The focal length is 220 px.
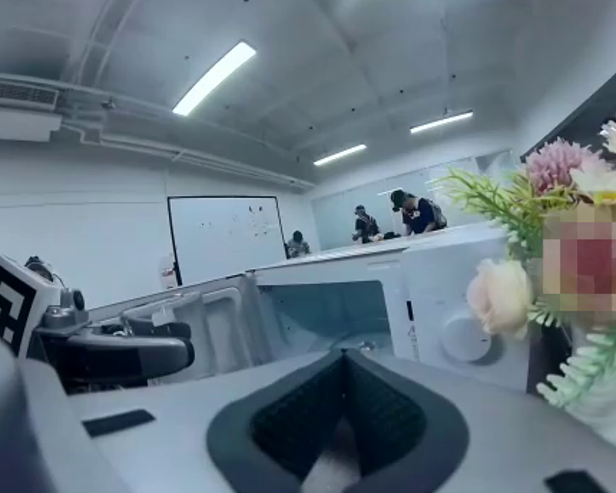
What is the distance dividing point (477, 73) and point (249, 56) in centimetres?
422.7

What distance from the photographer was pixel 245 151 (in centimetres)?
413.7

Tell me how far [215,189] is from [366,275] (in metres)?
4.155

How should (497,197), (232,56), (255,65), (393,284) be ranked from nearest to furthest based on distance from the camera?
(497,197)
(393,284)
(232,56)
(255,65)

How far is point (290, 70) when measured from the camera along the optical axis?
2.881 meters

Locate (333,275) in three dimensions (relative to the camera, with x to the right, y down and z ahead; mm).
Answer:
(33, 39, 282)

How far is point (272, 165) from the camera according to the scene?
15.294ft

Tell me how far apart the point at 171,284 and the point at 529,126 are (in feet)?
22.421

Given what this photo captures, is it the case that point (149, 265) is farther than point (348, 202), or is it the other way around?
point (348, 202)

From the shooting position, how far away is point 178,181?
3.334 metres

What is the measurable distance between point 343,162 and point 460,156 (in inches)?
114.40

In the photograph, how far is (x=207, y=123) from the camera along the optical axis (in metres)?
3.035

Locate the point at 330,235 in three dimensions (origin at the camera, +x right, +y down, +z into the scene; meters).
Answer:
(0.582, -0.285, 5.705)

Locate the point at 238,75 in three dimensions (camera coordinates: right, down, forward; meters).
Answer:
(-1.150, -2.584, 2.800)

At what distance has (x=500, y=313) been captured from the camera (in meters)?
0.072

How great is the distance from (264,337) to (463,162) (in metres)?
5.332

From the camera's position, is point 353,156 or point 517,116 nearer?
point 517,116

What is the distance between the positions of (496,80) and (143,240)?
6.999 metres

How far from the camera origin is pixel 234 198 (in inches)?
89.72

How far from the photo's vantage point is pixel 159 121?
9.459ft

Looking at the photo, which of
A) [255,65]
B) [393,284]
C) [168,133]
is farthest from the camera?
[168,133]

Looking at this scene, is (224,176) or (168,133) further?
(224,176)

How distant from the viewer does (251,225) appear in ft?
7.842
